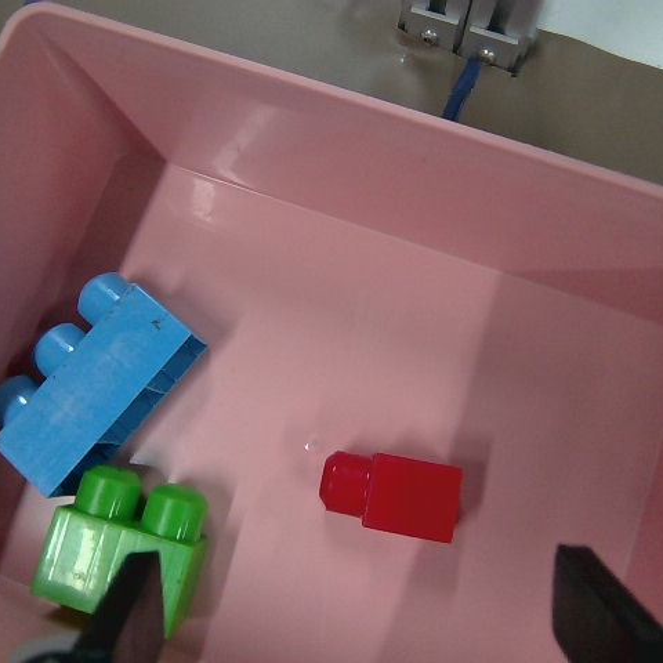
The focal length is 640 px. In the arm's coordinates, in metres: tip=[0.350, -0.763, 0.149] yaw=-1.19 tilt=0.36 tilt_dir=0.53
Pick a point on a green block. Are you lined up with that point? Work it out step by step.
Green block: at (93, 532)
Going straight down, the gripper lands at: (352, 537)
Error right in the picture ≈ -0.110 m
Error up in the picture ≈ 0.004 m
Picture right, in the arm's axes = (cos(yaw), sin(yaw)) = (cos(-1.19), sin(-1.19)) = (0.372, -0.928)
Picture up, in the arm's axes = (-sin(yaw), cos(yaw)) = (0.928, 0.372)
Move = error right × picture right + error up × picture up = -0.110 × (0.372, -0.928) + 0.004 × (0.928, 0.372) = (-0.037, 0.104) m
Target = tip + move = (0.350, -0.763) + (-0.037, 0.104) = (0.313, -0.659) m
Length of the move = √((-0.037)² + 0.104²) = 0.110 m
Lined up (within 0.02 m)? 0.110 ≥ 0.02, so no
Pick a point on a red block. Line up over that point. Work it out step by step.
Red block: at (404, 496)
Going straight down, the gripper lands at: (352, 537)
Error right in the picture ≈ 0.022 m
Error up in the picture ≈ 0.018 m
Picture right, in the arm's axes = (cos(yaw), sin(yaw)) = (cos(-1.19), sin(-1.19)) = (0.372, -0.928)
Picture up, in the arm's axes = (-sin(yaw), cos(yaw)) = (0.928, 0.372)
Move = error right × picture right + error up × picture up = 0.022 × (0.372, -0.928) + 0.018 × (0.928, 0.372) = (0.025, -0.014) m
Target = tip + move = (0.350, -0.763) + (0.025, -0.014) = (0.375, -0.777) m
Length of the move = √(0.025² + (-0.014)²) = 0.029 m
Lined up already (within 0.02 m)? 0.029 ≥ 0.02, so no
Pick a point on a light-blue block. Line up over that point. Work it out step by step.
Light-blue block: at (112, 373)
Going straight down, the gripper lands at: (352, 537)
Error right in the picture ≈ -0.104 m
Error up in the picture ≈ 0.072 m
Picture right, in the arm's axes = (cos(yaw), sin(yaw)) = (cos(-1.19), sin(-1.19)) = (0.372, -0.928)
Picture up, in the arm's axes = (-sin(yaw), cos(yaw)) = (0.928, 0.372)
Move = error right × picture right + error up × picture up = -0.104 × (0.372, -0.928) + 0.072 × (0.928, 0.372) = (0.028, 0.123) m
Target = tip + move = (0.350, -0.763) + (0.028, 0.123) = (0.378, -0.640) m
Length of the move = √(0.028² + 0.123²) = 0.126 m
Lined up already (within 0.02 m)? 0.126 ≥ 0.02, so no
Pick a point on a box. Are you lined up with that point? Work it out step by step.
Box: at (404, 282)
Going straight down, the gripper lands at: (352, 537)
Error right in the picture ≈ 0.029 m
Error up in the picture ≈ 0.121 m
Picture right, in the arm's axes = (cos(yaw), sin(yaw)) = (cos(-1.19), sin(-1.19)) = (0.372, -0.928)
Picture up, in the arm's axes = (-sin(yaw), cos(yaw)) = (0.928, 0.372)
Move = error right × picture right + error up × picture up = 0.029 × (0.372, -0.928) + 0.121 × (0.928, 0.372) = (0.123, 0.018) m
Target = tip + move = (0.350, -0.763) + (0.123, 0.018) = (0.473, -0.745) m
Length of the move = √(0.123² + 0.018²) = 0.124 m
Lined up (within 0.02 m)? 0.124 ≥ 0.02, so no
